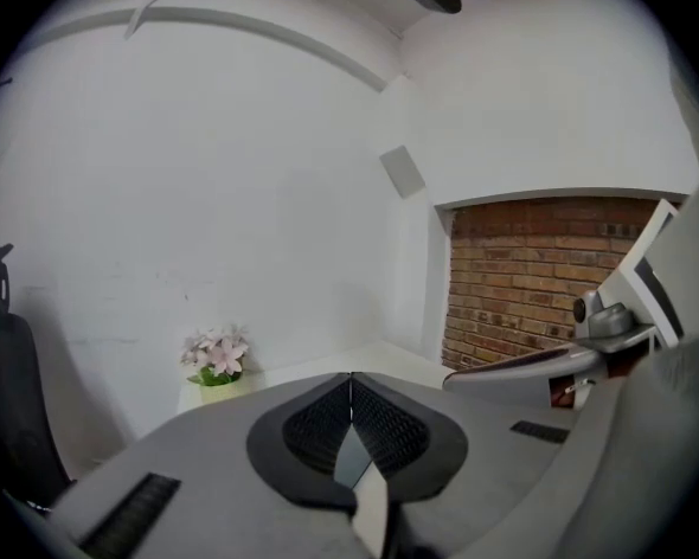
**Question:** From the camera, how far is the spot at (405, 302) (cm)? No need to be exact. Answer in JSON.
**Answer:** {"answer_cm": 89}

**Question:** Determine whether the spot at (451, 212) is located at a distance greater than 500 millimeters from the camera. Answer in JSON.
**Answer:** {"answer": true}

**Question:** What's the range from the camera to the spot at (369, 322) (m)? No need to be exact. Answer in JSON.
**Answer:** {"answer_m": 0.81}

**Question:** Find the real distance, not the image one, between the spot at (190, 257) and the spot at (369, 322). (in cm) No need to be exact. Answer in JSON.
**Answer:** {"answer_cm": 73}

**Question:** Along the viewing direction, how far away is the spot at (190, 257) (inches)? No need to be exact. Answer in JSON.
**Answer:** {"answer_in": 16}

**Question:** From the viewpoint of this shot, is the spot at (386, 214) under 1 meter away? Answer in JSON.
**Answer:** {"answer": true}

